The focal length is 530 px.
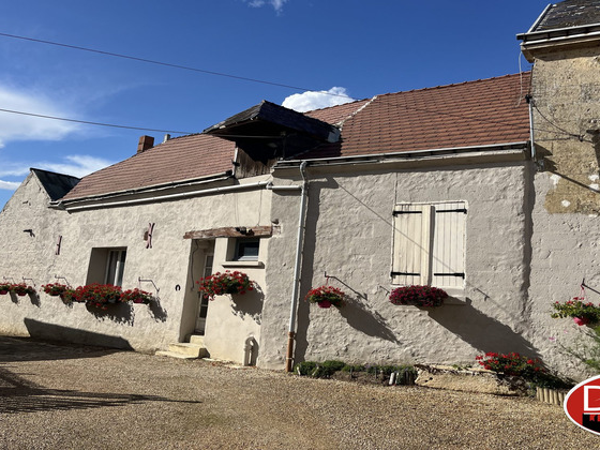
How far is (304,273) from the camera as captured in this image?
9026mm

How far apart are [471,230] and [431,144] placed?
69.5 inches

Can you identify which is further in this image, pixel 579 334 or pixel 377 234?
pixel 377 234

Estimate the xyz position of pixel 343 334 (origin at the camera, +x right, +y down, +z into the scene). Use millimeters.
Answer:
(697, 1755, 8466)

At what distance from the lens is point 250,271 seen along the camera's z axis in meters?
9.79

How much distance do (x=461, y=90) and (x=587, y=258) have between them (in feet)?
16.2

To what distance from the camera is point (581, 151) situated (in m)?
7.41

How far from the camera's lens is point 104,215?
13.4 meters

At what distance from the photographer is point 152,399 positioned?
6395mm

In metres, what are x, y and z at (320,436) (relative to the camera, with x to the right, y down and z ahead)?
(0.20, 2.01, 5.04)

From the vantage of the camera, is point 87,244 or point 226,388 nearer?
point 226,388

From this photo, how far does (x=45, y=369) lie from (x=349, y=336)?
4.70 metres

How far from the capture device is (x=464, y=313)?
299 inches

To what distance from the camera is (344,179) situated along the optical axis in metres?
9.05

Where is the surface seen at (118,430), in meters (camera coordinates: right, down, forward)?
(-1.68, 1.90, 5.04)

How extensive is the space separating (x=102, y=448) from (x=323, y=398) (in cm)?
288

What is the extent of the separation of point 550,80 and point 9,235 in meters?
15.2

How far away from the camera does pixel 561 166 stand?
7466mm

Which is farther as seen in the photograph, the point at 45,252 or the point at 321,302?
the point at 45,252

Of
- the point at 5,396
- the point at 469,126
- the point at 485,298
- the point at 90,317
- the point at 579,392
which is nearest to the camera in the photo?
the point at 579,392

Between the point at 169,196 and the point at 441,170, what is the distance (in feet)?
20.3

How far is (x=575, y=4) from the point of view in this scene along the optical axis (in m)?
8.72

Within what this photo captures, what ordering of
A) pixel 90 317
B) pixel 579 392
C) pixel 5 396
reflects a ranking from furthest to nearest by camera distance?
1. pixel 90 317
2. pixel 5 396
3. pixel 579 392
